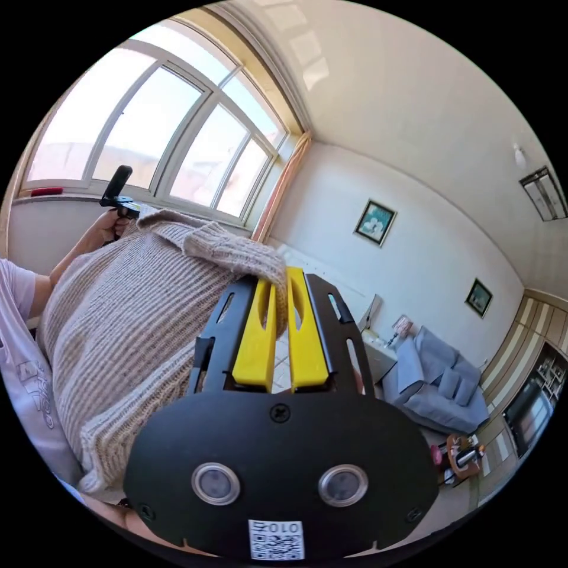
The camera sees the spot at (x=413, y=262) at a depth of 1.9m.
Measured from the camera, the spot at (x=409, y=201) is 1.8m away.
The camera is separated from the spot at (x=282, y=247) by 2.5m.
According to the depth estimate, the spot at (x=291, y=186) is 2.4m from the camera.
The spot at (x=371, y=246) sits 2.1m from the camera.
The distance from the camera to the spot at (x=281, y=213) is 2.5m.
